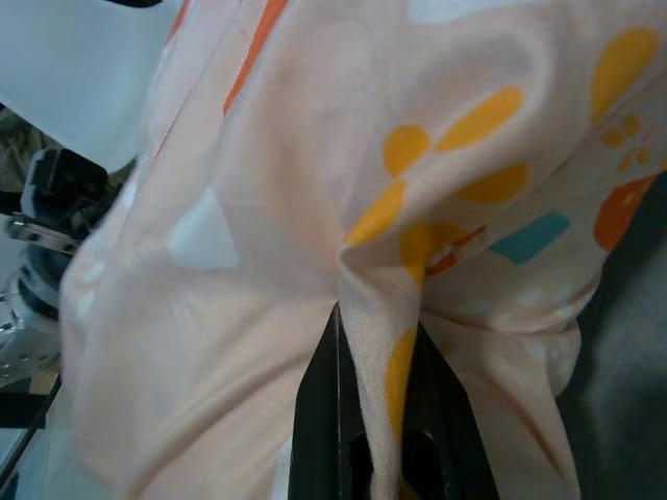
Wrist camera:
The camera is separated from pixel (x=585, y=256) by 4.0 in.
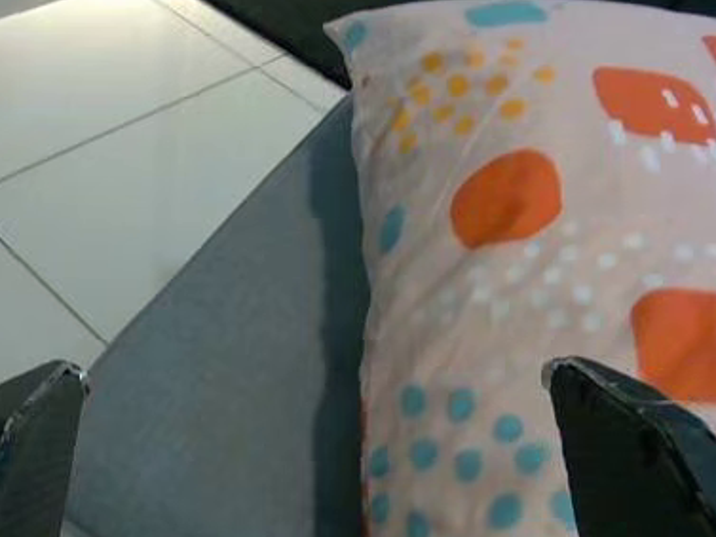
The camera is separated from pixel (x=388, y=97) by 19.7 in.
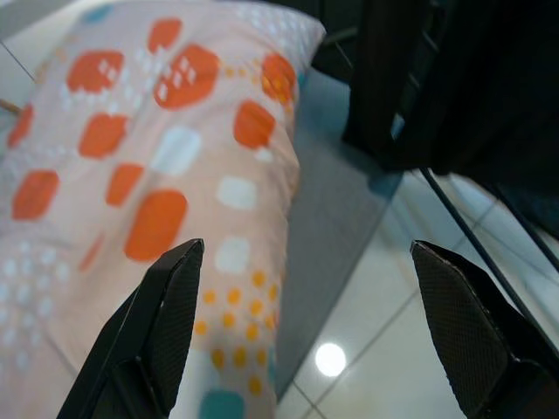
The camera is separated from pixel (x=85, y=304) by 11.2 in.
